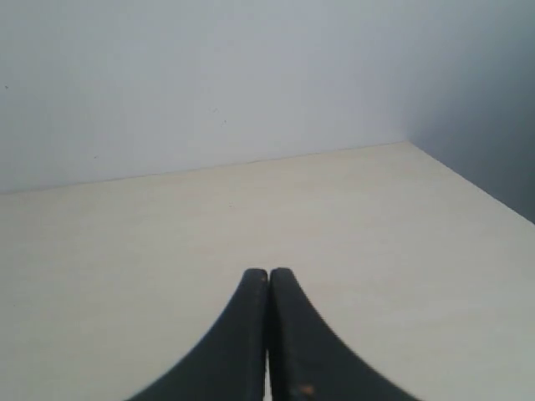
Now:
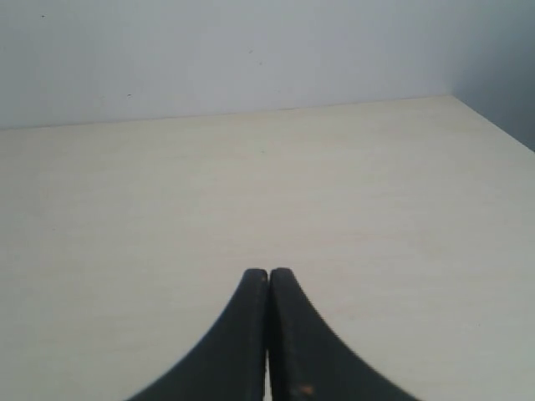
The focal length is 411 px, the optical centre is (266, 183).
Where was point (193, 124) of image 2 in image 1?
[162, 185]
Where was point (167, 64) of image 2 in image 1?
[134, 129]
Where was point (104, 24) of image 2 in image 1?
[70, 95]
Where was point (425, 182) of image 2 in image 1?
[388, 230]
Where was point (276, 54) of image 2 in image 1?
[240, 114]
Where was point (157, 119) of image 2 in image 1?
[126, 181]
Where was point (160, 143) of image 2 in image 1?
[129, 206]
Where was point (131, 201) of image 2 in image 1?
[99, 270]
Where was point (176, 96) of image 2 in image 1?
[144, 158]
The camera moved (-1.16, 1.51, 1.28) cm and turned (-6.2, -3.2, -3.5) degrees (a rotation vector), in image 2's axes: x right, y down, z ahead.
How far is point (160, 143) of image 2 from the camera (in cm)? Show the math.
In image 1: (129, 206)
Lens distortion: small
Without the rotation = (129, 206) rotated by (6.2, 3.2, 3.5) degrees = (154, 154)
Shift in y = 154 - 143 = 11 px
Pixels from centre = 154 - 183 = -29 px
Depth = (focal length · move down - pixels from centre · move ahead) / shift = (411 · 1.51 - (-29) · 1.28) / 11 = (620.61 - (-37.12)) / 11 = 657.73 / 11 = 59.8 cm
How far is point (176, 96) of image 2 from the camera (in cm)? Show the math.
In image 1: (144, 158)
Lens distortion: small
Without the rotation = (144, 158) rotated by (6.2, 3.2, 3.5) degrees = (170, 107)
Shift in y = 107 - 96 = 11 px
Pixels from centre = 107 - 183 = -76 px
Depth = (focal length · move down - pixels from centre · move ahead) / shift = (411 · 1.51 - (-76) · 1.28) / 11 = (620.61 - (-97.28)) / 11 = 717.89 / 11 = 65.3 cm
